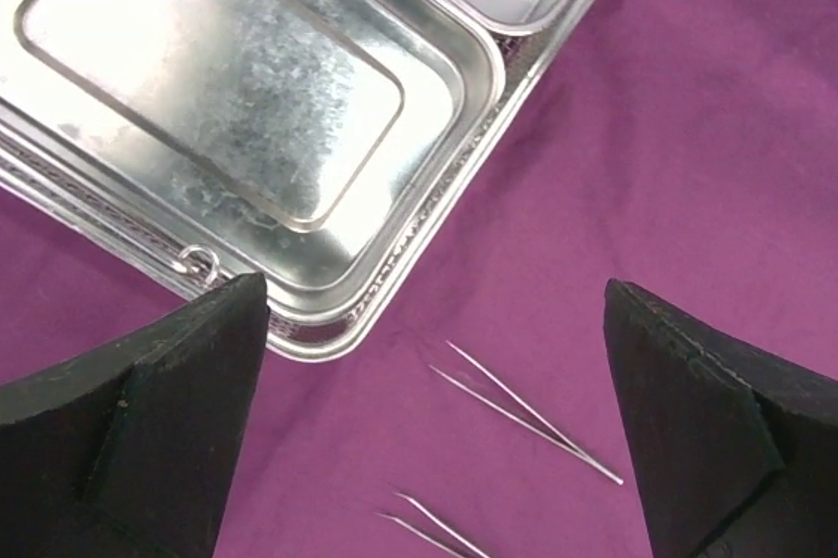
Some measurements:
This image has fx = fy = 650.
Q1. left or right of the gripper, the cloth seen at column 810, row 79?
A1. right

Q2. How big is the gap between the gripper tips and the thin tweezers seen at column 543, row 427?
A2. 9 inches

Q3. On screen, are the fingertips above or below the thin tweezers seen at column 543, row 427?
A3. above

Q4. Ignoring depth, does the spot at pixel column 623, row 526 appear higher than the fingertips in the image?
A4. no

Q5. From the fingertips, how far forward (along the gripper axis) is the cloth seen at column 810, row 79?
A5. 9 inches

